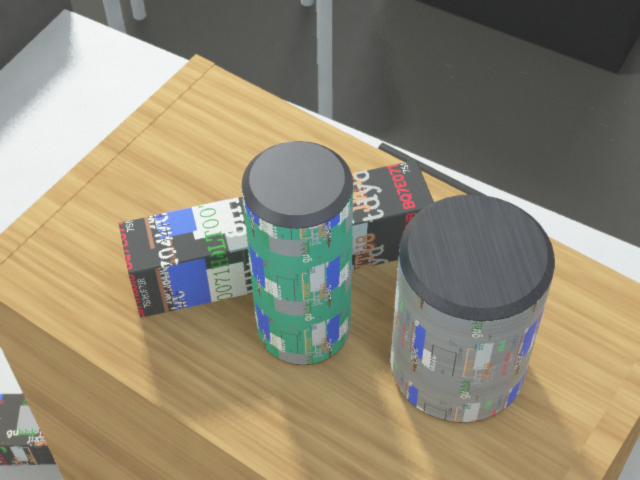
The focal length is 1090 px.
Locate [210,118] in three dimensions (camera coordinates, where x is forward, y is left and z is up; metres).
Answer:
(0.719, 0.072, 0.080)

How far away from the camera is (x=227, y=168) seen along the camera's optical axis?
27.28 inches

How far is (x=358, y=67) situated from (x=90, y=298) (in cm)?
178.0

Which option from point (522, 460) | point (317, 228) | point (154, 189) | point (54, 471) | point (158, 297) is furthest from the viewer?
point (54, 471)

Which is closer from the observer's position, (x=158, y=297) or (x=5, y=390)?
(x=158, y=297)

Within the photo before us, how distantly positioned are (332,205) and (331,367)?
0.13 meters

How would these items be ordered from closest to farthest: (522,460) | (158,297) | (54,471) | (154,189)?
(522,460)
(158,297)
(154,189)
(54,471)

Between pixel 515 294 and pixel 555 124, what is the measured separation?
181.1cm

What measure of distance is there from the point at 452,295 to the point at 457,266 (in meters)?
0.02

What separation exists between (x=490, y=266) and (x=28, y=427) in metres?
0.50

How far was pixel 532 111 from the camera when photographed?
2272 millimetres

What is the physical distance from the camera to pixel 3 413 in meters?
0.89

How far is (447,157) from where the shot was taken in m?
2.20

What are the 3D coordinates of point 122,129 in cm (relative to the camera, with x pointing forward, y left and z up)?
(71.3, 12.9, 7.2)

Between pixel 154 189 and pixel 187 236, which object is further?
pixel 154 189

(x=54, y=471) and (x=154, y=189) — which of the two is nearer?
(x=154, y=189)

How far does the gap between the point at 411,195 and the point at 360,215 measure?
1.28 inches

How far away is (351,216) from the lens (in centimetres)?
52.8

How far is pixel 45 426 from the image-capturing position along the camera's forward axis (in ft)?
2.57

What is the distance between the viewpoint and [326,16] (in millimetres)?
2001

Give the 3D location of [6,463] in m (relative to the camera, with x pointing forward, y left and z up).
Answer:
(0.895, 0.257, -0.183)

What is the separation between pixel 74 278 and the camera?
0.64 meters

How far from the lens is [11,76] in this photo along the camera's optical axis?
45.92 inches
